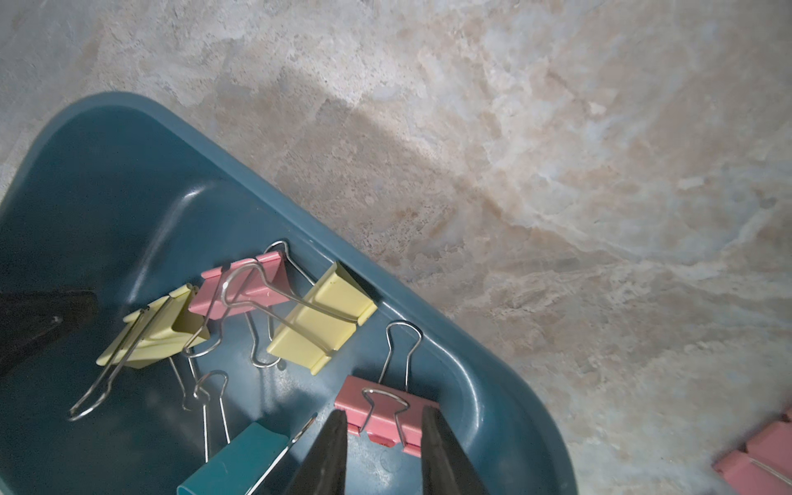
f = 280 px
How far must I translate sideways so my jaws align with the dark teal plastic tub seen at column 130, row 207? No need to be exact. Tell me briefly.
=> Probably 5 in to the left.
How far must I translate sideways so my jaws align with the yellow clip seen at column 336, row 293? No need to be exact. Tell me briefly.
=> Probably 1 in to the left.
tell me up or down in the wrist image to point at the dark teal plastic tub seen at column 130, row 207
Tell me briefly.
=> Up from the camera's view.
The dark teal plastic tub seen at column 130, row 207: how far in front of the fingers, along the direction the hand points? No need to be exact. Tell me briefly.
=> About 3 in.
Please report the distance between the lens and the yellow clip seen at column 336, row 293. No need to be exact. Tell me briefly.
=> Maybe 5 in.
